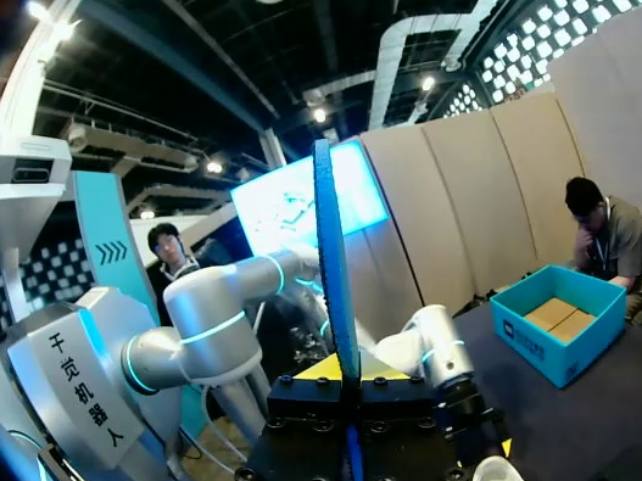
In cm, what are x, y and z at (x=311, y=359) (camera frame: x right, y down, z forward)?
(-11.6, 113.9, 227.7)

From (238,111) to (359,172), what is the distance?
368.0 centimetres

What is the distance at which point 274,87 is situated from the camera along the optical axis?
14.634ft

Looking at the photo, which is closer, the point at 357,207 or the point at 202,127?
the point at 357,207

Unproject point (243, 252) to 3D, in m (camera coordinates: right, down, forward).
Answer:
(-0.755, 0.109, 2.401)

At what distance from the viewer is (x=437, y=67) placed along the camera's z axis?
4443 mm

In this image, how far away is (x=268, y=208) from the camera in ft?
6.136

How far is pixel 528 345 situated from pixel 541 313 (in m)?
0.258

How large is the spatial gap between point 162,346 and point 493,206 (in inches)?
101.65

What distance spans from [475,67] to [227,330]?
262.89 inches

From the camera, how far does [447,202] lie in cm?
207.3

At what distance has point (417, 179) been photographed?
1.999 metres

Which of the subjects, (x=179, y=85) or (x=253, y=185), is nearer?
(x=253, y=185)

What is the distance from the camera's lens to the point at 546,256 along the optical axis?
1.907m

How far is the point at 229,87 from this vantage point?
394.4 cm

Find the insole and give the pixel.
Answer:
[333,274]

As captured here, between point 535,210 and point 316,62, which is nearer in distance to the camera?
point 535,210

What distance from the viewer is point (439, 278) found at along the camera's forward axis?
6.610 ft
